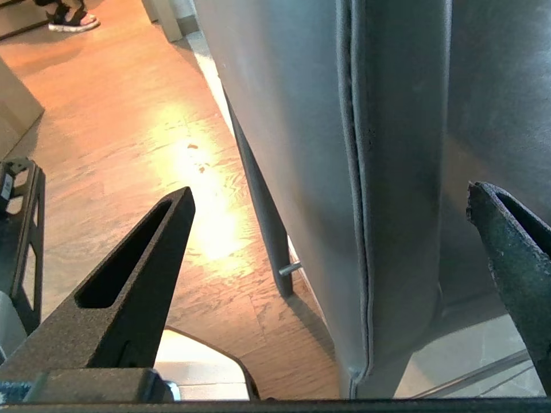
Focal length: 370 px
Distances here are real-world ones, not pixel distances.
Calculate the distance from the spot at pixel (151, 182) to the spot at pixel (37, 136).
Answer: 23.8 inches
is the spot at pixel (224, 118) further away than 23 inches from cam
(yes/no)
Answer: yes
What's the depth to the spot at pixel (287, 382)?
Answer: 26.9 inches
